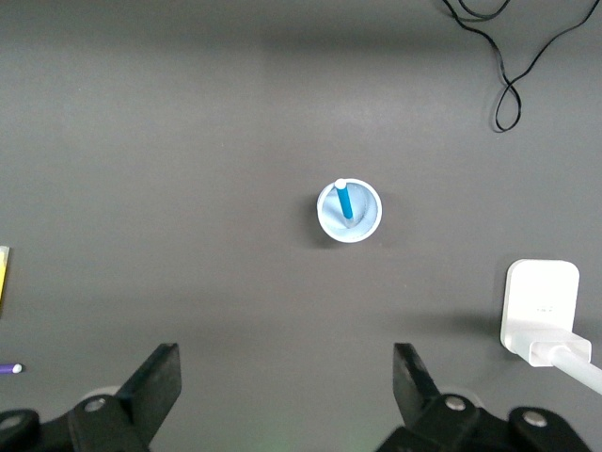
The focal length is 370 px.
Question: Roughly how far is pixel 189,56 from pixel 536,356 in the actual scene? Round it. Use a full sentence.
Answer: distance from pixel 189,56 to pixel 536,356 is roughly 0.73 m

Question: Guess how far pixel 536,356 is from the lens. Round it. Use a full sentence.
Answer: Along the camera's viewing axis, pixel 536,356 is 0.58 m out.

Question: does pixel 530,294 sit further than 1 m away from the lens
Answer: nope

